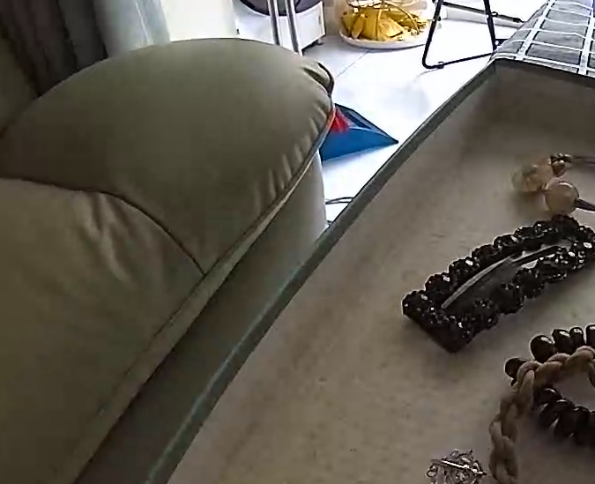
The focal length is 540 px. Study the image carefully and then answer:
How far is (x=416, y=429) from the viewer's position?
0.447 ft

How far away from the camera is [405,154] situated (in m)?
0.195

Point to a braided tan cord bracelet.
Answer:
(578,469)

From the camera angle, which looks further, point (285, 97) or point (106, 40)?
point (106, 40)

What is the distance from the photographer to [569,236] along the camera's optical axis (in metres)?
0.182

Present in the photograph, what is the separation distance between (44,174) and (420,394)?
52.3 centimetres

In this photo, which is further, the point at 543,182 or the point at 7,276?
the point at 7,276

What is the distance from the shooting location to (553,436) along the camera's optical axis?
4.88 inches

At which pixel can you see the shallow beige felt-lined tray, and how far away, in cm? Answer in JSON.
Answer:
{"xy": [287, 452], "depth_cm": 13.8}

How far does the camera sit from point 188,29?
0.954 meters

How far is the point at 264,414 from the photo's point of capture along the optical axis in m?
0.141

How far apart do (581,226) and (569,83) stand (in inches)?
3.60

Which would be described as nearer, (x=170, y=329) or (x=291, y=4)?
(x=170, y=329)

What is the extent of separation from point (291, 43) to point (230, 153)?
35.34 inches

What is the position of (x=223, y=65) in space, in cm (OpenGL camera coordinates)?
(-8.0, 17.5, -51.8)

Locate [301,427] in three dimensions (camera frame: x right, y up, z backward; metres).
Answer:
(0.000, -0.050, -0.143)

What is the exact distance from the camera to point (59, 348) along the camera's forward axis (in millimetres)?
363

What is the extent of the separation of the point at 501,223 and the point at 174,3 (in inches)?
33.46

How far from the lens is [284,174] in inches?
18.59
